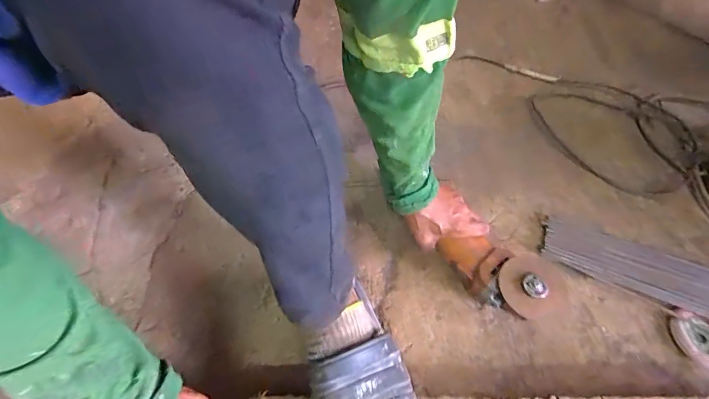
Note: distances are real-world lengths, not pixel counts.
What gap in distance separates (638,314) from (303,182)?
21.69 inches

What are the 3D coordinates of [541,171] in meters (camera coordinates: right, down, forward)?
(0.331, -0.048, 0.639)

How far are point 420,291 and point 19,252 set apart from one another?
0.442 m

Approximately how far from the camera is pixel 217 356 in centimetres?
49.8

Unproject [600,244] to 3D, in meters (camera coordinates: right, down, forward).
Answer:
(0.385, 0.071, 0.564)

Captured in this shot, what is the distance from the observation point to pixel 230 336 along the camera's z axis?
51.4 centimetres

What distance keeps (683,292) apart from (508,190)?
0.280m

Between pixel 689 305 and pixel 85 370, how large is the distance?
72.0cm

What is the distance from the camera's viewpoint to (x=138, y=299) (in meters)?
0.532

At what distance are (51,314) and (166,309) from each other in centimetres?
24.8

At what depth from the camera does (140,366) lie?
342 millimetres

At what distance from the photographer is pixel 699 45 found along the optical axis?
826mm

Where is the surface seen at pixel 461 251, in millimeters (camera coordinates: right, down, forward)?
(149, 73, 506)

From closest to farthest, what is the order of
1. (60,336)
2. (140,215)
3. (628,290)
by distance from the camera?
1. (60,336)
2. (628,290)
3. (140,215)

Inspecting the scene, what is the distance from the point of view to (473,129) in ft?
2.245

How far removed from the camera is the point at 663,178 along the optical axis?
0.633 meters

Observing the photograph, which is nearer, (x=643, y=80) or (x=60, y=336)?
(x=60, y=336)

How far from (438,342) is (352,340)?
160 millimetres

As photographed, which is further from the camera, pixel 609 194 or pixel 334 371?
pixel 609 194

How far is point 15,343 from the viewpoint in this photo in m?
0.271

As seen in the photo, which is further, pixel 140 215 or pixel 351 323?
pixel 140 215

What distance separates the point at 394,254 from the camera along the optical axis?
0.562m

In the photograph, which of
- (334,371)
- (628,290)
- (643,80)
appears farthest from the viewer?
(643,80)
